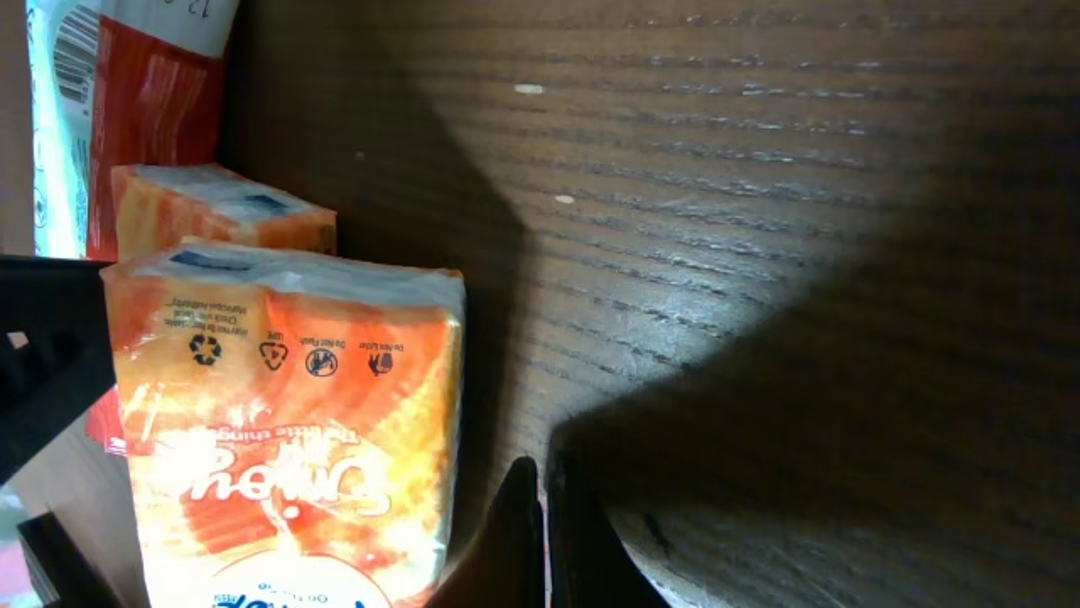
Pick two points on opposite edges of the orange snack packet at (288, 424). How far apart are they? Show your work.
Real size ≈ 5.0 cm
Edge pixels: (124, 424), (456, 424)
Size in the image = 456 - 124 = 332 px
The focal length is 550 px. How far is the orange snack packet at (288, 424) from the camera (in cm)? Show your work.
Depth = focal length · real size / size in the image = 550 · 5.0 / 332 = 8.3 cm
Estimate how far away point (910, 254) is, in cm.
6.0
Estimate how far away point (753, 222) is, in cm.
7.1
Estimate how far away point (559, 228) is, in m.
0.087
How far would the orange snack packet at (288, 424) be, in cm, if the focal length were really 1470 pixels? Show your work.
Depth = focal length · real size / size in the image = 1470 · 5.0 / 332 = 22.1 cm
